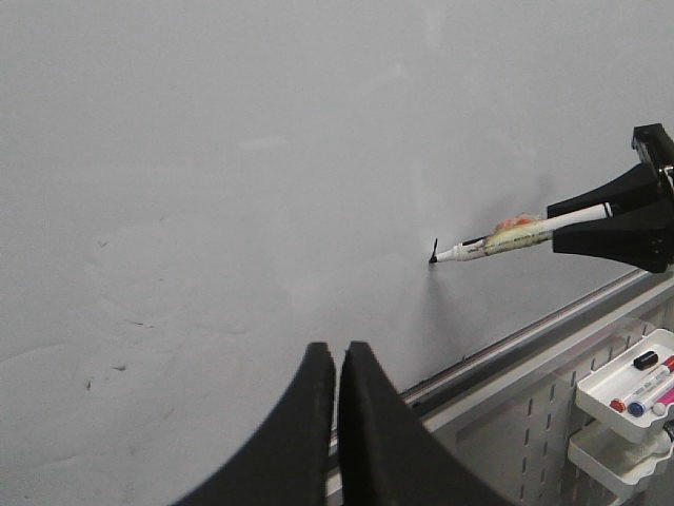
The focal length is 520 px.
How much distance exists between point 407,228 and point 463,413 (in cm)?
20.8

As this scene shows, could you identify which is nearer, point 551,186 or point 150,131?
point 150,131

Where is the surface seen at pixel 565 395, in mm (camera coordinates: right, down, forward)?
(268, 193, 618)

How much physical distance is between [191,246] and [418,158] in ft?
0.572

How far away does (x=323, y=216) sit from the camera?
34.2 centimetres

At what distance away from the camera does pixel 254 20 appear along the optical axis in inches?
11.07

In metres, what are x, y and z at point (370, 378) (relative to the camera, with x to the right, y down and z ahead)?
(0.006, 0.027, 0.094)

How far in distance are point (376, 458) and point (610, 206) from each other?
34.3 cm

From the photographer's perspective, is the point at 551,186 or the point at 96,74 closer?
the point at 96,74

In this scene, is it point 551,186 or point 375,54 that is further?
point 551,186

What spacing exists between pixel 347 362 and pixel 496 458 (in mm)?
538

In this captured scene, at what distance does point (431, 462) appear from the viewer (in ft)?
0.231

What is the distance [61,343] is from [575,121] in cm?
43.7

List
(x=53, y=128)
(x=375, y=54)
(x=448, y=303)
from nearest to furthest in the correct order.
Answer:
(x=53, y=128) < (x=375, y=54) < (x=448, y=303)

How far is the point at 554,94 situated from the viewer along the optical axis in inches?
17.50

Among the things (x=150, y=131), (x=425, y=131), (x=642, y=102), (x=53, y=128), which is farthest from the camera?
(x=642, y=102)

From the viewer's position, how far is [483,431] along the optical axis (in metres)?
0.532

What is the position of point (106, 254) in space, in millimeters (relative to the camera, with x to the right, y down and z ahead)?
(-119, 12, 270)

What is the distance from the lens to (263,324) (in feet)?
1.103

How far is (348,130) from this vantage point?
0.335m

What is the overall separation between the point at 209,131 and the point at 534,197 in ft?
1.010

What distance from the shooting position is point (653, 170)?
350 millimetres

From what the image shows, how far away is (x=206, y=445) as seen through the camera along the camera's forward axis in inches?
13.27
